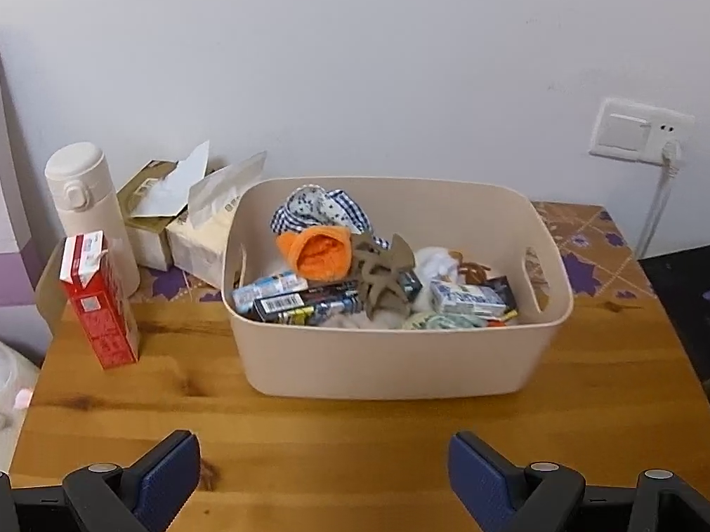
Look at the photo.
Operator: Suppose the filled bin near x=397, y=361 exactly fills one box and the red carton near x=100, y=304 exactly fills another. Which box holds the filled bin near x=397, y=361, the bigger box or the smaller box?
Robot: the bigger box
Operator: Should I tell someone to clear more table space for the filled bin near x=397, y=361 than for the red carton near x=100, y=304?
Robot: yes
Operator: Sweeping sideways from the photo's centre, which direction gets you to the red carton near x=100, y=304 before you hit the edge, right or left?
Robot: left
